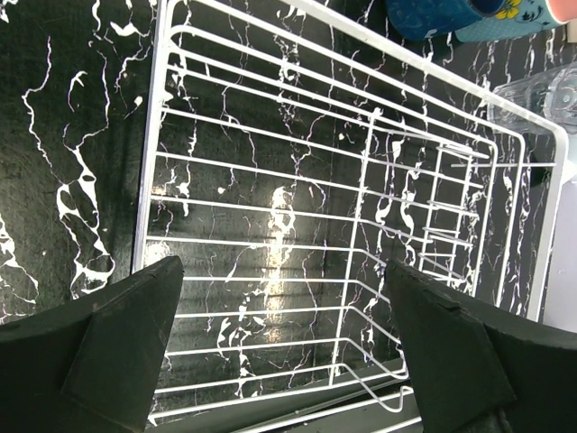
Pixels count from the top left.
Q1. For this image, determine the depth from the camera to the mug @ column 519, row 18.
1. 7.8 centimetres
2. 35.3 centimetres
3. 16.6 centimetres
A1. 2. 35.3 centimetres

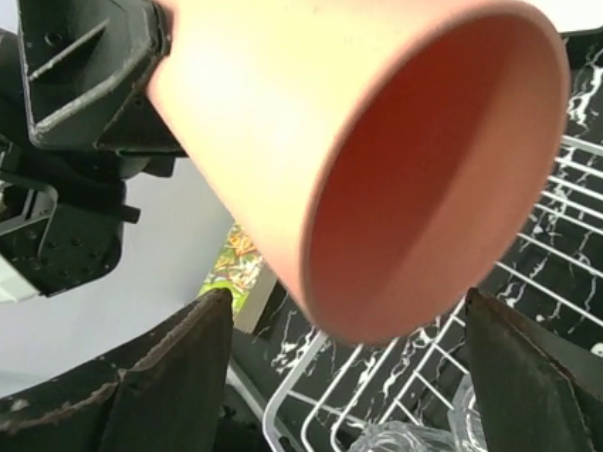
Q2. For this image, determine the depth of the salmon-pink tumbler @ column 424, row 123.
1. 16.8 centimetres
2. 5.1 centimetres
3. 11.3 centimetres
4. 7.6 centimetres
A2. 1. 16.8 centimetres

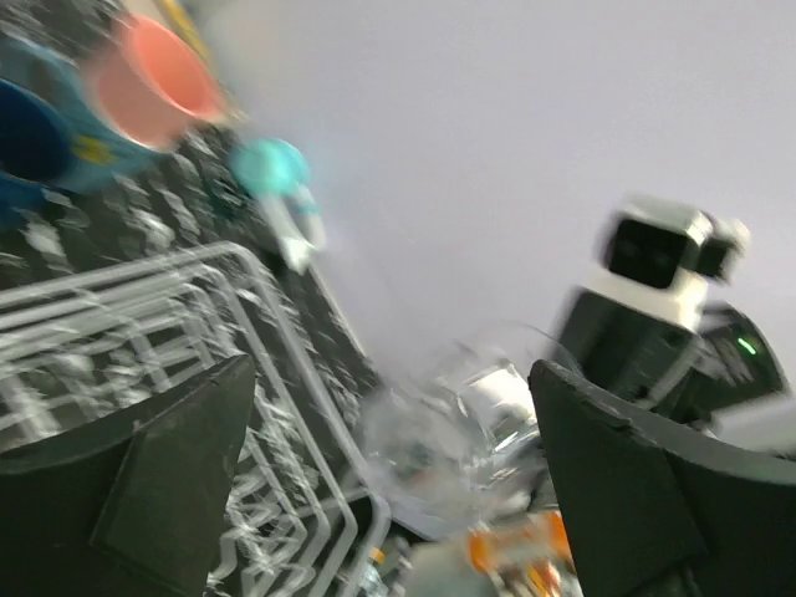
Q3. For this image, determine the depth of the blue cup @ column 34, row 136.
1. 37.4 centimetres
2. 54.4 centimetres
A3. 1. 37.4 centimetres

